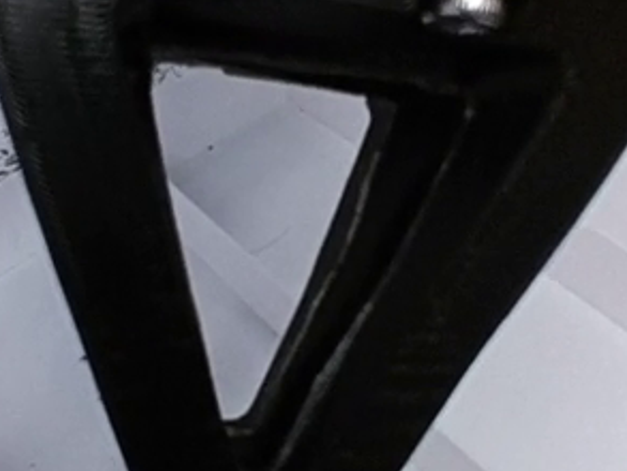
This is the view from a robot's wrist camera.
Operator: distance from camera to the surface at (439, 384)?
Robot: 0.070 m.
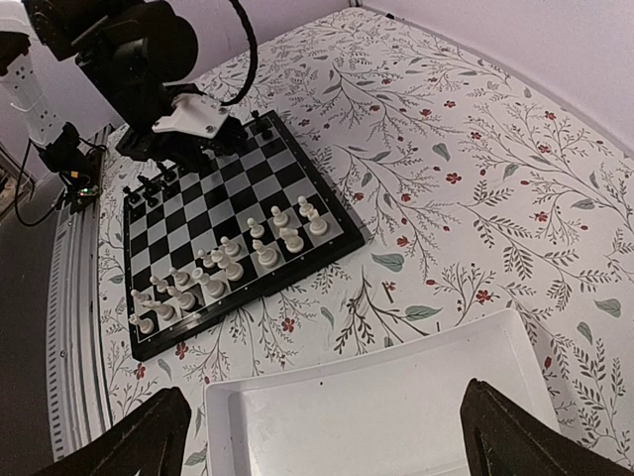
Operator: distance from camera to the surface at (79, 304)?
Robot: 0.403 m.
